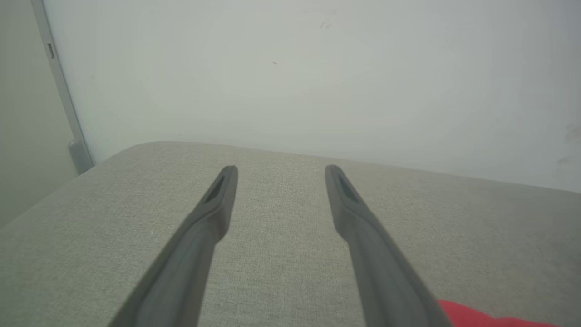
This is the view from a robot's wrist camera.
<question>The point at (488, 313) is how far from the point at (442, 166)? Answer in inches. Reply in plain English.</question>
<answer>As the crow flies, the point at (442, 166) to the point at (488, 313) is 20.3 in.</answer>
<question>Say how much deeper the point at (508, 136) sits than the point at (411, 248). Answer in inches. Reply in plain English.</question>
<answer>The distance from the camera to the point at (508, 136) minus the distance to the point at (411, 248) comes out to 12.3 in.</answer>
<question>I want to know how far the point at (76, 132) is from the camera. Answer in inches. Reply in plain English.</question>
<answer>Looking through the camera, the point at (76, 132) is about 27.4 in away.</answer>
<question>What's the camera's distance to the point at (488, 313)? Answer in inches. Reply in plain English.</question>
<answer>The point at (488, 313) is at a depth of 7.9 in.</answer>
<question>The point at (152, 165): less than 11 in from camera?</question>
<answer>No.</answer>
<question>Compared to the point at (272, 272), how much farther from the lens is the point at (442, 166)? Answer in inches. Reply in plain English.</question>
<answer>From the viewpoint, the point at (442, 166) is farther than the point at (272, 272) by approximately 16.3 in.</answer>
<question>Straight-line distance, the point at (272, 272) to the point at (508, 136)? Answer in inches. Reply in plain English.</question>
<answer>The real-world distance between the point at (272, 272) and the point at (508, 136) is approximately 28.2 in.</answer>
